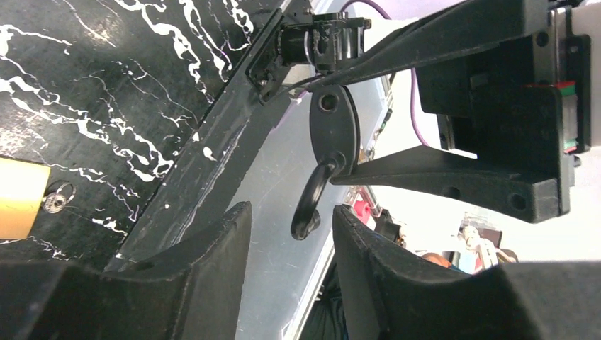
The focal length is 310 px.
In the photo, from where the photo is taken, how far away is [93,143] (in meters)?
0.306

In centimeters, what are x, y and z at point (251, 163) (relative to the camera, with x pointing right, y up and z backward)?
(-7.2, 1.6, -50.4)

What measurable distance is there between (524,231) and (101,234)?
104.57 inches

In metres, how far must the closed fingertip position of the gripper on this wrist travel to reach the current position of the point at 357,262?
0.069

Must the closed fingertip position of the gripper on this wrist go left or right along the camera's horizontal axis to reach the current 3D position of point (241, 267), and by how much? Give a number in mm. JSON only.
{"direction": "left", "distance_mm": 18}

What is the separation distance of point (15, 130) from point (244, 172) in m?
0.287

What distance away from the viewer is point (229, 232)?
0.100 meters

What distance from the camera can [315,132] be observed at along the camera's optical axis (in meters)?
0.178

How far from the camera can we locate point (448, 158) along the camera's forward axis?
184 millimetres

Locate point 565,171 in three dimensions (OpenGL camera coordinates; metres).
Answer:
(0.119, 0.001, -0.133)

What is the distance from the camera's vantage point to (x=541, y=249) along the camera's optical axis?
2093 millimetres

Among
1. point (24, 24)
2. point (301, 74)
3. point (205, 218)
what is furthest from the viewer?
point (301, 74)

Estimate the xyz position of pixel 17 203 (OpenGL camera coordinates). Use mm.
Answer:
(-231, -25, -251)

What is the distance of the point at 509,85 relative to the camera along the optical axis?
0.146m

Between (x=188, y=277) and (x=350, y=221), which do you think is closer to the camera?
(x=188, y=277)

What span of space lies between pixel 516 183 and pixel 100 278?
16.3cm

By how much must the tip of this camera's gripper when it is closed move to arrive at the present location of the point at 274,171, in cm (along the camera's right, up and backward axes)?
(-3.5, 2.0, -41.1)

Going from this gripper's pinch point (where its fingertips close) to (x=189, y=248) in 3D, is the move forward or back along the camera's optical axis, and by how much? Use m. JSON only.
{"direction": "back", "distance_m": 0.061}

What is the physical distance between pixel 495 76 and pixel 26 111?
34.7cm

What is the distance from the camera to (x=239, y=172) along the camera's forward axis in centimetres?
48.5

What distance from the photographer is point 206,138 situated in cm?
42.2

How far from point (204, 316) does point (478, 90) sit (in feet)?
0.554

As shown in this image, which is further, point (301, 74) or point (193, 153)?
point (301, 74)

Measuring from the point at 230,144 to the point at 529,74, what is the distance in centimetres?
38.0

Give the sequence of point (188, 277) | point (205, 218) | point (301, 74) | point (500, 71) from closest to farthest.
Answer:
point (188, 277), point (500, 71), point (205, 218), point (301, 74)

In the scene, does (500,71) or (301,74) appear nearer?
(500,71)

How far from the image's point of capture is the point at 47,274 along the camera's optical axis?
0.033 metres
